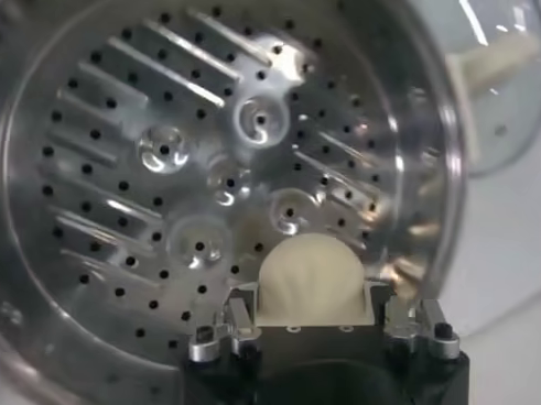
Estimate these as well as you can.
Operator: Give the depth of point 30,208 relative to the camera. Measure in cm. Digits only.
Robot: 23.7
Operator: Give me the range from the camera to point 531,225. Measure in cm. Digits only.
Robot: 50.3
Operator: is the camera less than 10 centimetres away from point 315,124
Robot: no
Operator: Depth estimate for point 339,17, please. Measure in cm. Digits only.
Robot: 27.2
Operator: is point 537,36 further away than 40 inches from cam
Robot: no
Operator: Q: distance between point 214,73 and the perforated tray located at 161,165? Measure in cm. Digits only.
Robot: 7.5
